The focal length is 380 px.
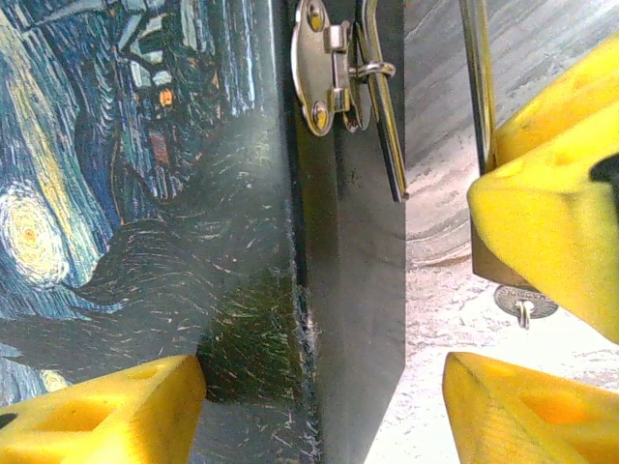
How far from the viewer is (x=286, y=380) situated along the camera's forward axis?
0.084 m

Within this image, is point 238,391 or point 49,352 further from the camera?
point 49,352

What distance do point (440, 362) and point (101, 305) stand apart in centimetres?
12.4

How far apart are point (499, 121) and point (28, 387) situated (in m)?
0.183

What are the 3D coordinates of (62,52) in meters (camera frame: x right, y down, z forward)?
(-0.054, -0.040, 0.083)

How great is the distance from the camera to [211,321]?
90mm

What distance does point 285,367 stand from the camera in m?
0.083

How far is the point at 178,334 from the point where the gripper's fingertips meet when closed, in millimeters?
36

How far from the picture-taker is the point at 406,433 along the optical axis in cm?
16.6

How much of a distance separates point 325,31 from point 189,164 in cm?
3.8

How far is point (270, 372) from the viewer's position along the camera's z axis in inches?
3.35

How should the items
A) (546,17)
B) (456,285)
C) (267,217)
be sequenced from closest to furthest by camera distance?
(267,217) → (546,17) → (456,285)

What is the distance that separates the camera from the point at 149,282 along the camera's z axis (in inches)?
3.74

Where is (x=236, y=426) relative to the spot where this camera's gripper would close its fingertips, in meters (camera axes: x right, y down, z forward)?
(-0.020, 0.014, 0.001)

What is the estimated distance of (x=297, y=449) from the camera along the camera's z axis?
8.9 cm

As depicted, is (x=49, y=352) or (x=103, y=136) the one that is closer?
(x=103, y=136)

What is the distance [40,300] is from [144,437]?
7.6cm

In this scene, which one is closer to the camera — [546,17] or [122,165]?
[122,165]

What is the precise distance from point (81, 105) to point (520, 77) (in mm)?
122

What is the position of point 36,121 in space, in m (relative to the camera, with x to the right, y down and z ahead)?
(-0.067, -0.027, 0.093)

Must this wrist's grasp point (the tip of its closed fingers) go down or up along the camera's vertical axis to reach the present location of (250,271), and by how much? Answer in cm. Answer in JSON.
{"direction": "up", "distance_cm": 2.6}

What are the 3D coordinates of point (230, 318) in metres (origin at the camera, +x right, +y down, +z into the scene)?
(-0.018, 0.020, 0.087)

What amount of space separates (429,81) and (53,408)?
0.134 m

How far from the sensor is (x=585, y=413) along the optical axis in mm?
66

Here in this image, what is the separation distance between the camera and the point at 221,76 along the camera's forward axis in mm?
69

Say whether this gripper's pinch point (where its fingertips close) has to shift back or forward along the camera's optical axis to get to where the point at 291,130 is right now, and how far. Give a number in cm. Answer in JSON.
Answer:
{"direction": "back", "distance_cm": 2.4}

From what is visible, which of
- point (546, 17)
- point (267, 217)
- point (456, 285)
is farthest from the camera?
point (456, 285)
